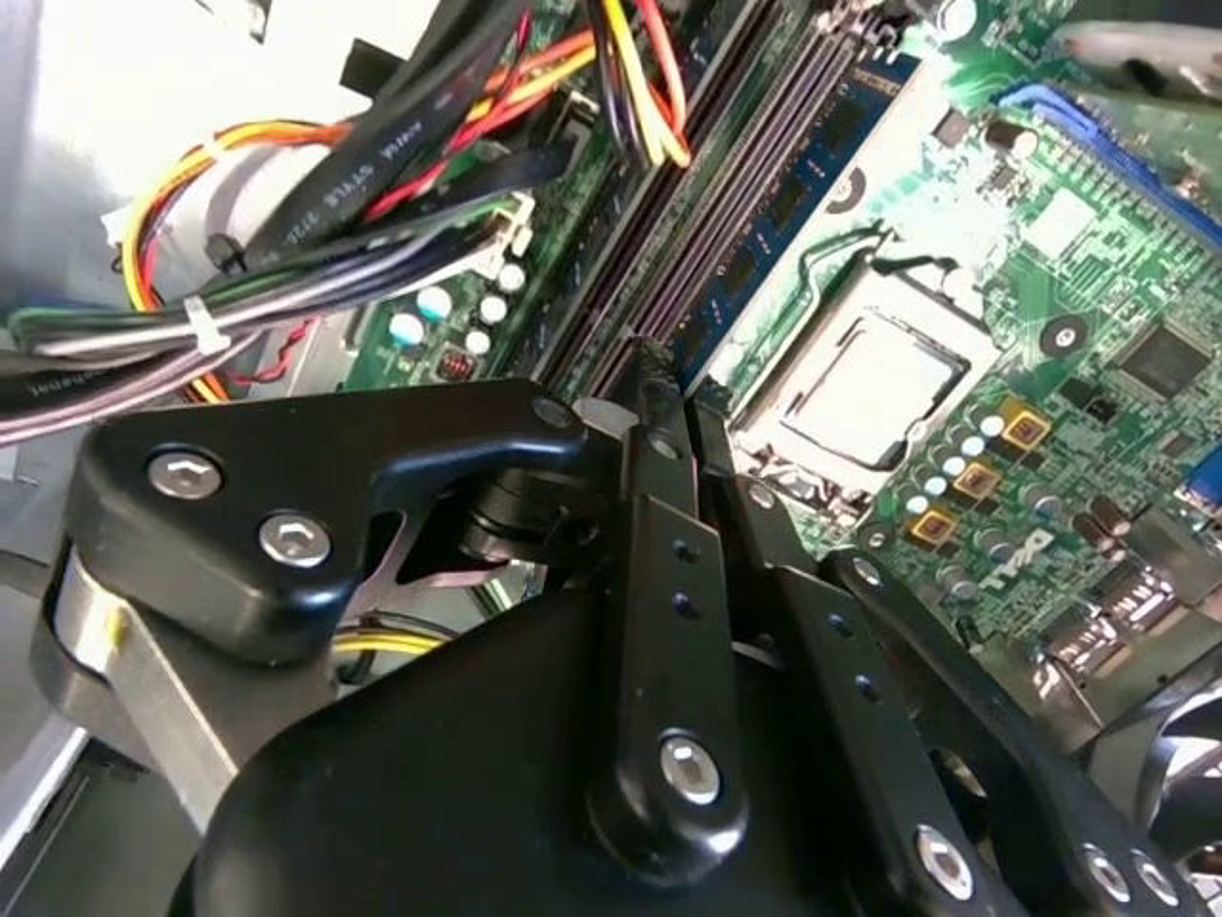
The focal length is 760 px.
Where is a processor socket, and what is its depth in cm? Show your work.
Pixel: (888, 358)
Opposite edges: (800, 467), (939, 297)
Size in the image = √((939 - 800)² + (467 - 297)²) = 220 px
Real size ≈ 5.5 cm
Depth = focal length × real size / size in the image = 760 × 5.5 / 220 = 19.0 cm
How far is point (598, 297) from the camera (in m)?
0.176
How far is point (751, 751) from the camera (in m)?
0.077
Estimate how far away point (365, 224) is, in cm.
11.7
